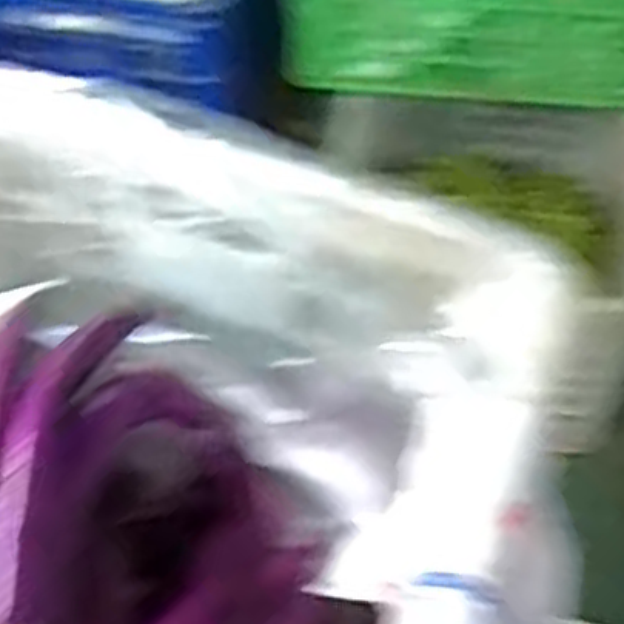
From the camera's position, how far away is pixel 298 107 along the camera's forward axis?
155.5 centimetres

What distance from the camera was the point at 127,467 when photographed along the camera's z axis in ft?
2.14

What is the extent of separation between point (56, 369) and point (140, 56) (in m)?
1.06

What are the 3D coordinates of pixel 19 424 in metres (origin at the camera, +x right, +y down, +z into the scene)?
(-0.123, 0.047, 0.444)

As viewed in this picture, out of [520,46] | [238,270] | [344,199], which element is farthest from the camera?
[520,46]

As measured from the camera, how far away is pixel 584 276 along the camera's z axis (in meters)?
1.44

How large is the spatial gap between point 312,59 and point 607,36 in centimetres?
40.1

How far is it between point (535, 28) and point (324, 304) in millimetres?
963

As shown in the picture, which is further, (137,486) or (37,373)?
(137,486)

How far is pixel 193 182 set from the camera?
0.59 metres

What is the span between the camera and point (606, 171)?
5.128 feet

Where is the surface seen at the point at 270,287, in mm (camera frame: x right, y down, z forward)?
(-24, -14, 617)

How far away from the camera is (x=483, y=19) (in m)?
1.47

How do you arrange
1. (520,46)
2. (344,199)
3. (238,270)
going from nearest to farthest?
(344,199), (238,270), (520,46)

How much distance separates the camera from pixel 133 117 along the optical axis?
58.0 centimetres

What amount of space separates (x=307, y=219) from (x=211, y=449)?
0.20 m

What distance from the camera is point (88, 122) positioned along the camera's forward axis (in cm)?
58.5

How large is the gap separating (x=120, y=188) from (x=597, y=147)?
1.11 meters

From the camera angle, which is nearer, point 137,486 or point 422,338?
point 422,338

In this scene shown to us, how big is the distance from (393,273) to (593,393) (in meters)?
0.83

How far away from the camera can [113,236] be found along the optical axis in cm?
63.9

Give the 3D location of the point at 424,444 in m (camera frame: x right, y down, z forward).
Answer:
(0.052, 0.061, 0.487)

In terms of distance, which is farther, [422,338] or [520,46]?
[520,46]
